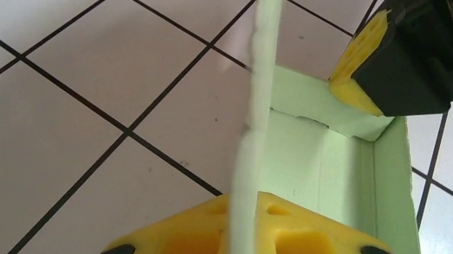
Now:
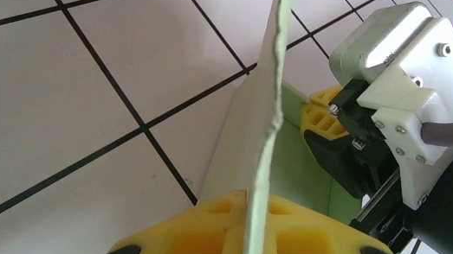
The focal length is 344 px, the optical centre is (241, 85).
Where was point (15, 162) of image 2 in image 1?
[22, 201]
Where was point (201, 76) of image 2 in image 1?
[169, 66]
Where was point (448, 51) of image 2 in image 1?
moved
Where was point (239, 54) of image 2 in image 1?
[200, 33]
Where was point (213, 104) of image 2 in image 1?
[188, 87]
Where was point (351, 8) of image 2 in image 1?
out of view
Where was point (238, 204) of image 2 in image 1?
on the gripper
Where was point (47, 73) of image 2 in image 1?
[26, 118]
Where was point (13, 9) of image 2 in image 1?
out of view
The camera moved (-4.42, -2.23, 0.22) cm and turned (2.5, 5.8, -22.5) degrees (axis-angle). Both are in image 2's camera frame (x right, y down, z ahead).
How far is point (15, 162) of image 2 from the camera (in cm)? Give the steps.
Match in image 1: (22, 201)
Lens distortion: small
Corrected for the turn = (22, 201) rotated by (-2.5, -5.8, 22.5) degrees = (-67, 119)
Parallax in x = -67 - 15 = -82 px
Pixels from centre = -67 - 241 = -308 px
Depth = (focal length * move right - pixels from centre * move ahead) / parallax = (344 * (-4.42) - (-308) * 0.22) / (-82) = (-1520.48 - (-67.76)) / (-82) = -1452.72 / (-82) = 17.7 cm
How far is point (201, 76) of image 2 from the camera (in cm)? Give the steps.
Match in image 1: (169, 66)
Lens distortion: small
Corrected for the turn = (169, 66) rotated by (-2.5, -5.8, 22.5) degrees = (143, 47)
Parallax in x = 143 - 201 = -58 px
Pixels from centre = 143 - 241 = -98 px
Depth = (focal length * move right - pixels from centre * move ahead) / parallax = (344 * (-4.42) - (-98) * 0.22) / (-58) = (-1520.48 - (-21.56)) / (-58) = -1498.92 / (-58) = 25.8 cm
